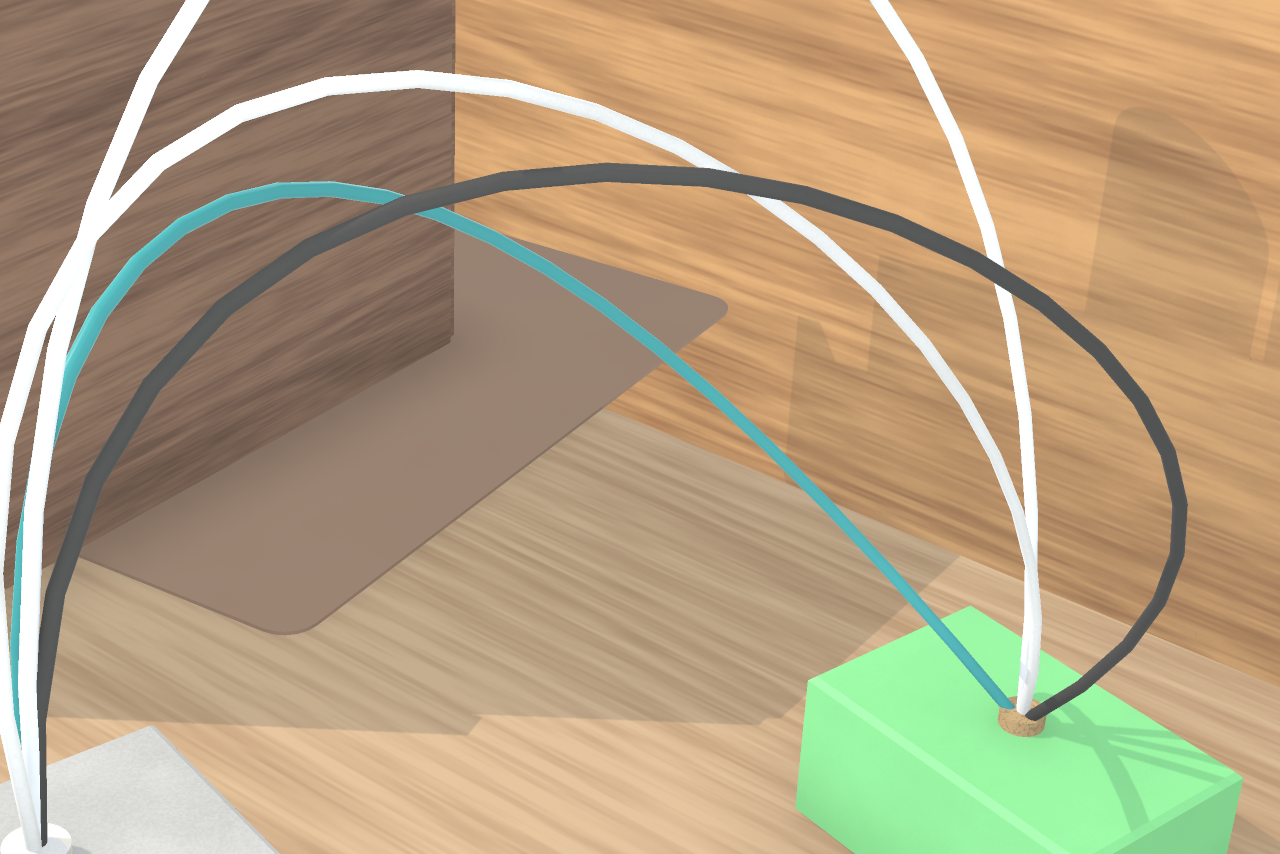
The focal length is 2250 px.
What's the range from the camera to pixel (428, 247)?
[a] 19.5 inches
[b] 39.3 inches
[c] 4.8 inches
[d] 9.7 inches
b
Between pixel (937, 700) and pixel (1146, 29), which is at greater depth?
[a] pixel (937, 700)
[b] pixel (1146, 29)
b
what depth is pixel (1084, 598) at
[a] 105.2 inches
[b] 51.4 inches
b
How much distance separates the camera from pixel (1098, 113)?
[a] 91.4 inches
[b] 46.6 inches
b
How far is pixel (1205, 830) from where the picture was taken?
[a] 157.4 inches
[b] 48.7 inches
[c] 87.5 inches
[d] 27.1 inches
d
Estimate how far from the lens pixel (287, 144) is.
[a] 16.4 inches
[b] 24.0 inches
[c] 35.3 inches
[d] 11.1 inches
c
